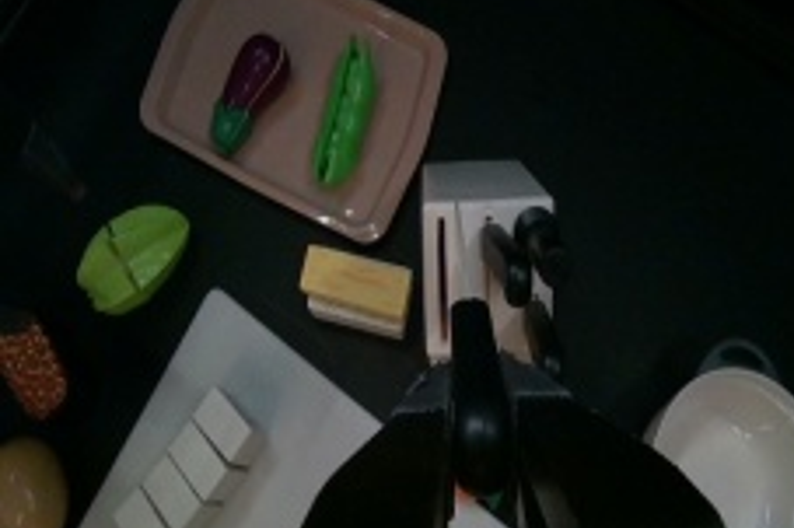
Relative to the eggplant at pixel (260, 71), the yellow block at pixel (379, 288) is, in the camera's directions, 9.5 cm to the right, 12.6 cm down and 2.7 cm back.
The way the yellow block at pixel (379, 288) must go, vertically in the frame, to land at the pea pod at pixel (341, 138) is up.
